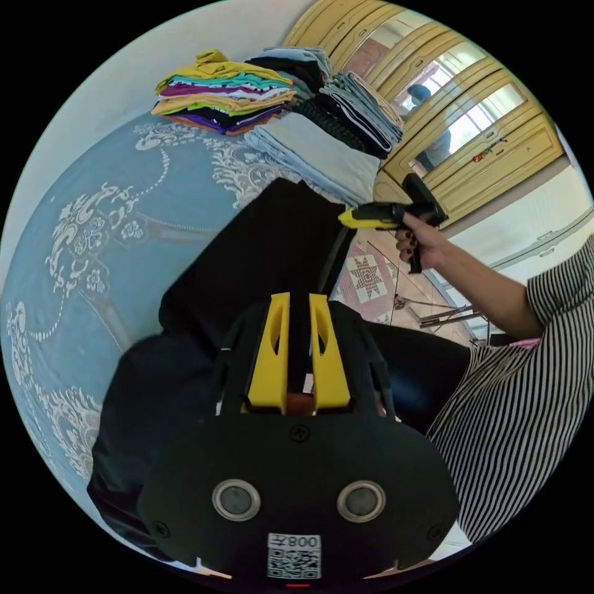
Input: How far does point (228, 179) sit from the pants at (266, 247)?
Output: About 7.8 inches, straight-line.
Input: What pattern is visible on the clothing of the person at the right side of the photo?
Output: Black and white stripes
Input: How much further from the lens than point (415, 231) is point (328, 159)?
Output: About 5.9 inches further away.
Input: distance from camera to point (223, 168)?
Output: Roughly 12.1 inches from the viewpoint.
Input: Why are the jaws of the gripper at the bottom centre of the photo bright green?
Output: The jaws of that gripper are yellow, not bright green.
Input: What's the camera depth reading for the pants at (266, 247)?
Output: 11.2 inches, roughly.
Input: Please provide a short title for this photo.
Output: Folding Clothes on a Bed
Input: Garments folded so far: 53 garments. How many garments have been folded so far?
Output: A total of 53 garments have been folded so far.
